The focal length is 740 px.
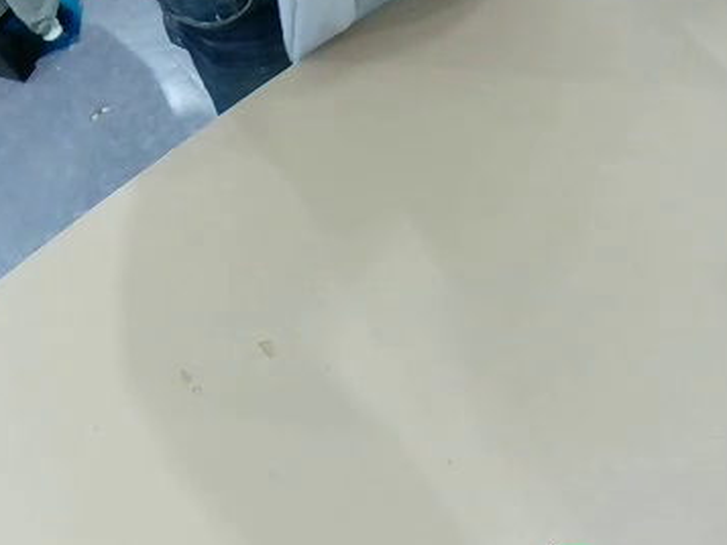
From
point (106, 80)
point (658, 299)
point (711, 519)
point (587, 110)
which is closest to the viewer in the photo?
point (711, 519)

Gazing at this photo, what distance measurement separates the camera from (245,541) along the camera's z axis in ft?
1.377

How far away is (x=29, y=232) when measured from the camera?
160.0cm

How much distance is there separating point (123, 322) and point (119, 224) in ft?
0.266

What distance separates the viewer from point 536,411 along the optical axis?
1.420 feet

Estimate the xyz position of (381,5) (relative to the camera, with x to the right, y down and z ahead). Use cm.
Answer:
(1.9, -22.2, 58.6)

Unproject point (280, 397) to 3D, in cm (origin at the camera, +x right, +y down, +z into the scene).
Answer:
(-5.2, 7.9, 45.7)

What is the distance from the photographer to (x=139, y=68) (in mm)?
1797

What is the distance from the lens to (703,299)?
17.66 inches

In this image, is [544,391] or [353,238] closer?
[544,391]

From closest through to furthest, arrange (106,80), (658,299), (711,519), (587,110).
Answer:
(711,519), (658,299), (587,110), (106,80)

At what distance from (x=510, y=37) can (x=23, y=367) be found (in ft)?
1.470

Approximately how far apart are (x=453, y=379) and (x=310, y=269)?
12.2cm

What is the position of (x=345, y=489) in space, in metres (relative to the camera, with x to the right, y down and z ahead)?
(-0.009, 0.129, 0.427)

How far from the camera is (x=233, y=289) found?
49.4cm

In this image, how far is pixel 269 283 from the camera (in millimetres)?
492

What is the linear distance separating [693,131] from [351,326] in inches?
11.45

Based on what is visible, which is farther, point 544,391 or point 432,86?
point 432,86

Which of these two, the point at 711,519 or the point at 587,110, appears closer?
the point at 711,519

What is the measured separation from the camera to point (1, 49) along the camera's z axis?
1772 mm

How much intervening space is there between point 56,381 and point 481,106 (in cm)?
36.6

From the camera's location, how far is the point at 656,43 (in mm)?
541

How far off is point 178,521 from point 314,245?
0.205m
